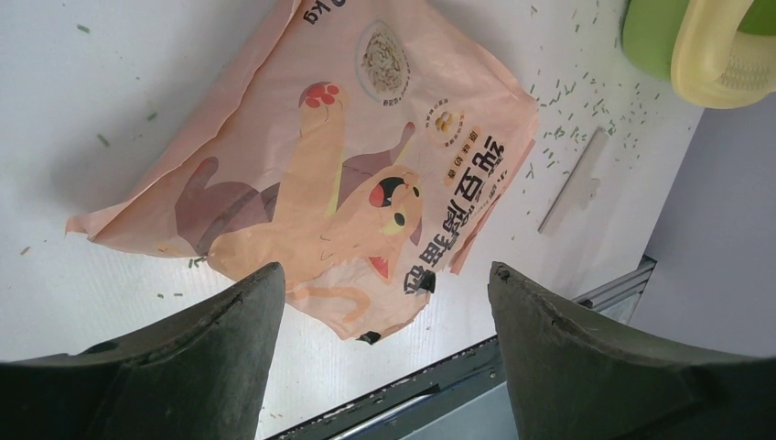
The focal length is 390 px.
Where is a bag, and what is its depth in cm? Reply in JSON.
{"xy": [335, 169], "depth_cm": 25.2}
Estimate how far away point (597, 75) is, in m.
0.448
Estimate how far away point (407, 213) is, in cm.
29.4
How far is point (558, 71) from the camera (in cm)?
41.2
